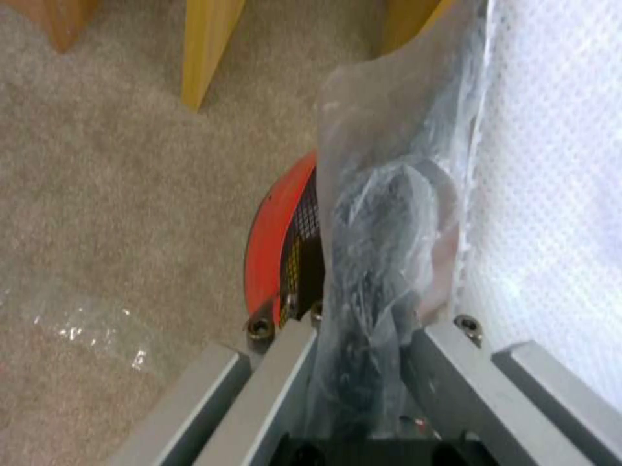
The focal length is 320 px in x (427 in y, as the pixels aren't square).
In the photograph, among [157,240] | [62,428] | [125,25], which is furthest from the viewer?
[125,25]

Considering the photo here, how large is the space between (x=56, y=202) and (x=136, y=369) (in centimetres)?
16.7

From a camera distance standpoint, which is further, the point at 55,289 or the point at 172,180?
the point at 172,180

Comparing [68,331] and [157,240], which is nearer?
[68,331]

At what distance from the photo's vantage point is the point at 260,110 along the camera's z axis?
483mm

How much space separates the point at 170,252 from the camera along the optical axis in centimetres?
38.6

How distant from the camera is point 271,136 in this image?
48.0cm

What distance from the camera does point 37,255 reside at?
0.334m

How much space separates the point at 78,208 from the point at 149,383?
0.170m

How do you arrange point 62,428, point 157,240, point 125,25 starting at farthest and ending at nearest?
point 125,25 > point 157,240 > point 62,428

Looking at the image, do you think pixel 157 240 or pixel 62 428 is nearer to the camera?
pixel 62 428

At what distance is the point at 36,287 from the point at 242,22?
38.7 centimetres

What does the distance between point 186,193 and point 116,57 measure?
167 millimetres

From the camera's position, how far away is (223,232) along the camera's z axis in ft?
1.372

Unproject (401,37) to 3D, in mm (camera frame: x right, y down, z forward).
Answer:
(158, -251, 542)

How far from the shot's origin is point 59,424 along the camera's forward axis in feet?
1.011

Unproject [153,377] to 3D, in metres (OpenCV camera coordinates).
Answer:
(-0.171, 0.119, 0.348)

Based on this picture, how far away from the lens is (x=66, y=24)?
0.385 m

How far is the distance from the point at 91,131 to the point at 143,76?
0.290 feet

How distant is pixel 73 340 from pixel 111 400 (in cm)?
6.1

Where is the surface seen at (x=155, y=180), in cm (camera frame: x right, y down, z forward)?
(-19.4, -5.0, 40.0)

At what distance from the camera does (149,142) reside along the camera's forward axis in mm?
409

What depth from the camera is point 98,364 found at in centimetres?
33.2
